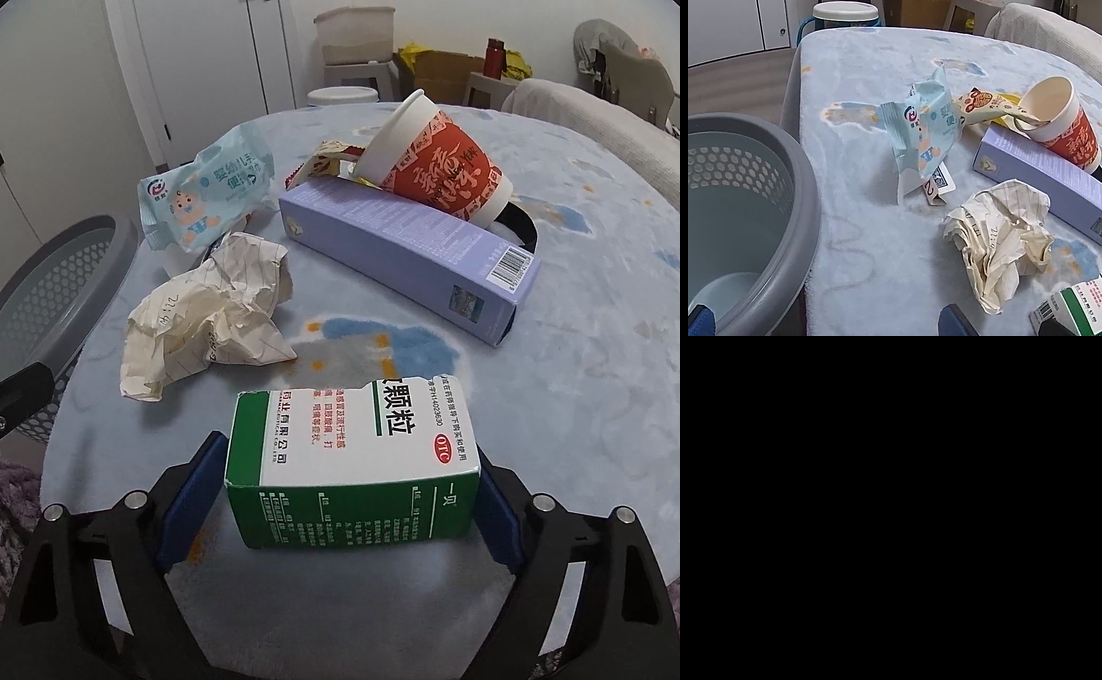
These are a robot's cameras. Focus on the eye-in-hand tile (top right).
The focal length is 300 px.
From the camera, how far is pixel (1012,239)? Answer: Approx. 16.8 cm.
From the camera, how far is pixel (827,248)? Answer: Approx. 18.0 cm.
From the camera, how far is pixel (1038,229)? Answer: Approx. 17.1 cm.
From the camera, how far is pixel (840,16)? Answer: Approx. 103.1 cm.
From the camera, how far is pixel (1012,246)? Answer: Approx. 16.5 cm.
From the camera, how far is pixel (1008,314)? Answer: Approx. 16.2 cm.
